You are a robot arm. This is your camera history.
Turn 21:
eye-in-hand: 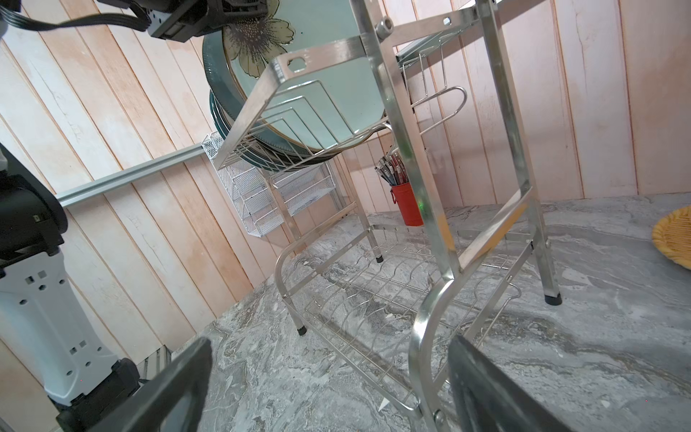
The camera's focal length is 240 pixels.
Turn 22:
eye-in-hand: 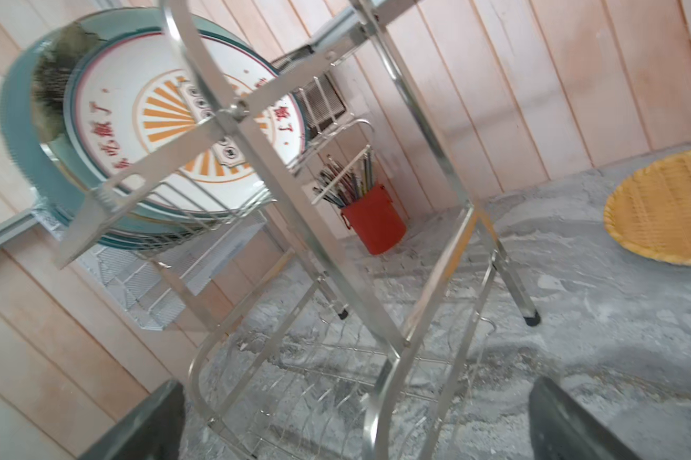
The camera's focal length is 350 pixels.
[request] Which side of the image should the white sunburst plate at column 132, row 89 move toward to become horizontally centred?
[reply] right
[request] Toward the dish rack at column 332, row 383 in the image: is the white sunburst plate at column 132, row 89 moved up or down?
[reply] down
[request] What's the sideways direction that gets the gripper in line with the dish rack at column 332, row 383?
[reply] left
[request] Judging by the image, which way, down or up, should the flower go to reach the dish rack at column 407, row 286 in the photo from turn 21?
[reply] down
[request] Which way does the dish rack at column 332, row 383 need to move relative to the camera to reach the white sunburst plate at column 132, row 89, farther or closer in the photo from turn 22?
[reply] closer
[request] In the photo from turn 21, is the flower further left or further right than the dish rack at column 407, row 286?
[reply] left
